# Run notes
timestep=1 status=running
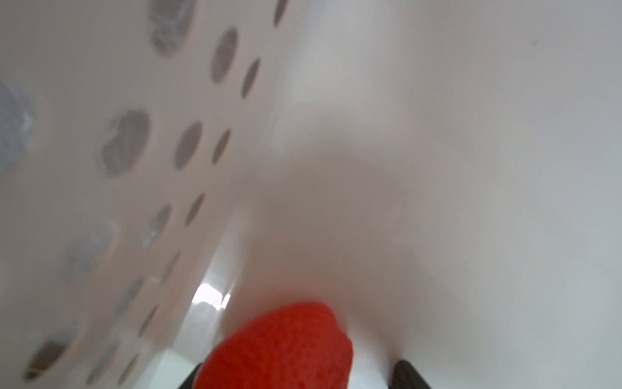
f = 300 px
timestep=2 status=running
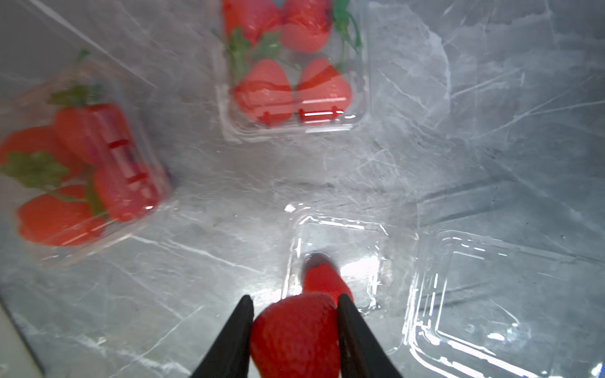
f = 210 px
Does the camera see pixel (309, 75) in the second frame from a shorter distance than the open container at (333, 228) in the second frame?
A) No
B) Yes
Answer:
B) Yes
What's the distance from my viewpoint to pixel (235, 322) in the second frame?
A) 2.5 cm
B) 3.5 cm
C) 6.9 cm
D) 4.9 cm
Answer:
C) 6.9 cm
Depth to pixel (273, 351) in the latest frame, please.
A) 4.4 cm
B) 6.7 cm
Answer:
B) 6.7 cm
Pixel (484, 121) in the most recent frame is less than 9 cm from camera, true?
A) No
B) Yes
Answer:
A) No
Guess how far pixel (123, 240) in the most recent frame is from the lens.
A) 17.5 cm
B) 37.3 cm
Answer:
A) 17.5 cm
